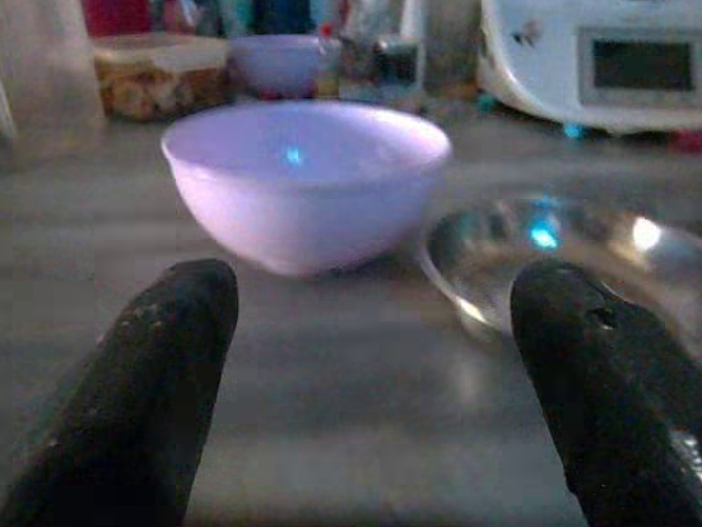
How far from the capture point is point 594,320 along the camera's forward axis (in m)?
0.074

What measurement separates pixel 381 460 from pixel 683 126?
1.543 ft

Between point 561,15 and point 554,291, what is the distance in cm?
52.9

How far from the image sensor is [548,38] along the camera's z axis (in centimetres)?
51.7

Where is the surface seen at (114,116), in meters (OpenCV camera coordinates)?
(-0.275, -0.170, 0.591)

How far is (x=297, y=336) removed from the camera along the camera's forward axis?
0.802 ft

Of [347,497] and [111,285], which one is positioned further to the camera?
[111,285]

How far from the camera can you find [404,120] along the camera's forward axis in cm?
31.7

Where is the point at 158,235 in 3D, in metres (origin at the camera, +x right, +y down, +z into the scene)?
(-0.126, -0.018, 0.336)

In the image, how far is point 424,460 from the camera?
18.4cm

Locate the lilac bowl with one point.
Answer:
(307, 179)

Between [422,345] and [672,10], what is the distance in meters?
0.485

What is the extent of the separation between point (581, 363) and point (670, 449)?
17 millimetres

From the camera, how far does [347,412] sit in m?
0.203

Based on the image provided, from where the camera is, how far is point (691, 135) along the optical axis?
0.499 m

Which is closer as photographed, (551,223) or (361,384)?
(361,384)

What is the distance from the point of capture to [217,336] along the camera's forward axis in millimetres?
89

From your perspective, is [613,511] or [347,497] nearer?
[613,511]
